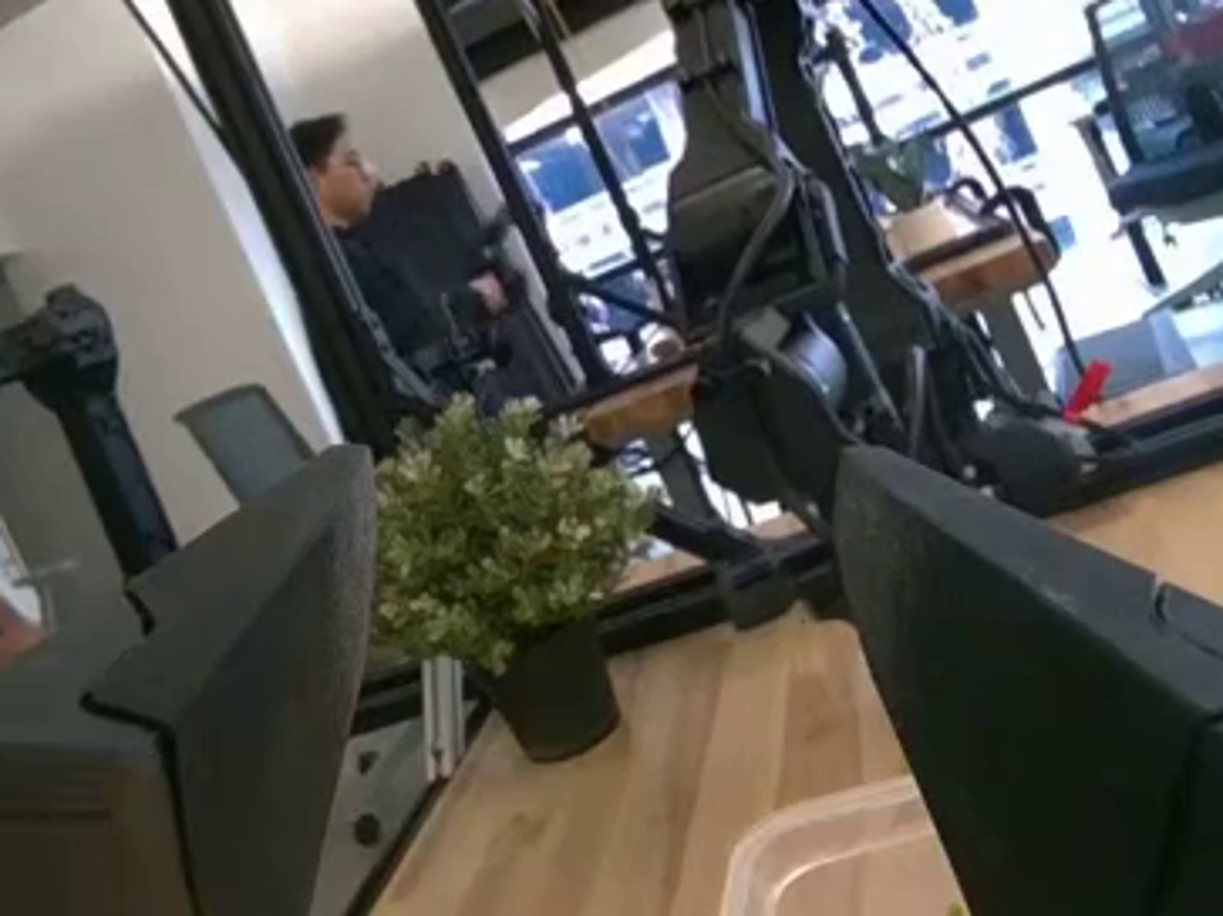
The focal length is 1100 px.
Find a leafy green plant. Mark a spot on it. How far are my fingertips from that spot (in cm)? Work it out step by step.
Where the fingertips would meet: at (634, 491), depth ≈ 10.9 cm
Leafy green plant: at (510, 516), depth ≈ 62.9 cm
Ahead = object depth - fingertip depth = 62.9 - 10.9 = 52.0 cm
Right of the fingertips ≈ -2.1 cm
Down from the fingertips ≈ 10.3 cm
Straight-line distance = sqrt(ahead^2 + right^2 + down^2) = sqrt(52.0^2 + (-2.1)^2 + 10.3^2) = 53.1 cm
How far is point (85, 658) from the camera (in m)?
0.064
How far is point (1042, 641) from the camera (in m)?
0.074
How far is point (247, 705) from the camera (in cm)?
6.6
